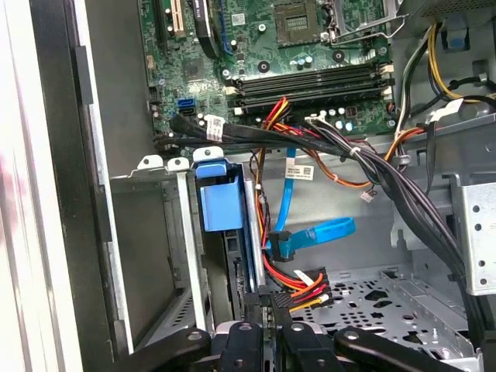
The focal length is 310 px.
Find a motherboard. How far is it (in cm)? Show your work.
Pixel: (225, 58)
Edges: (146, 67), (390, 67)
Size in the image = 390 - 146 = 244 px
True size ~ 23.8 cm
Depth = focal length * true size / size in the image = 310 * 23.8 / 244 = 30.2 cm
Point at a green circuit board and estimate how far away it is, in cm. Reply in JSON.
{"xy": [181, 73], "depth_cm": 31.4}
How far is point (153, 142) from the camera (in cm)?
30.3
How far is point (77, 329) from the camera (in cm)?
16.5
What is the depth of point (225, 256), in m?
0.182
